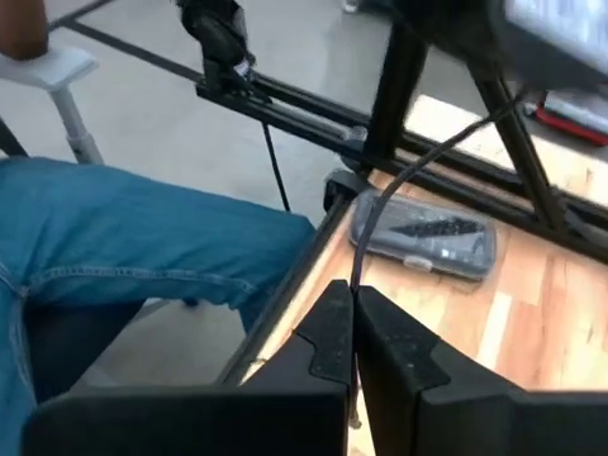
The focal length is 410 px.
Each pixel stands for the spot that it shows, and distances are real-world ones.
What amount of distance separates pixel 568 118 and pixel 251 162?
1.332 meters

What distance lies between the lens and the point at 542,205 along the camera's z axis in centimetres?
44.7

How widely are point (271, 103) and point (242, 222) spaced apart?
171 mm

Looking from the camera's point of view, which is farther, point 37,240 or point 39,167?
point 39,167

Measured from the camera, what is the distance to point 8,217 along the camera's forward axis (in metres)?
0.575

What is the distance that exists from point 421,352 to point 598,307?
469 mm

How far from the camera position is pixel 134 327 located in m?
1.104

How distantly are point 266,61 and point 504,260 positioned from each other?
5.629 feet

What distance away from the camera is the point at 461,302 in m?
0.421

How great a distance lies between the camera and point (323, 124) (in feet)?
1.804

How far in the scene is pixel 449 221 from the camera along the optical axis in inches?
17.65

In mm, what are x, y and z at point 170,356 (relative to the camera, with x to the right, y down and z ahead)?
(-346, 333, 1067)

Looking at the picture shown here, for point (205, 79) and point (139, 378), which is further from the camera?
point (139, 378)

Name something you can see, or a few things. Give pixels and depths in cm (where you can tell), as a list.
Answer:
- black frame rail (289, 103): 58.3 cm
- cord (403, 174)

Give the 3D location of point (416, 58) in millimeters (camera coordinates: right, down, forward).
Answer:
(111, -167, 400)

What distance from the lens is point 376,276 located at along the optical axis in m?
0.433

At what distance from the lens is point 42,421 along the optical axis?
0.116 ft

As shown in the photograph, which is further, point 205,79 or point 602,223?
point 205,79
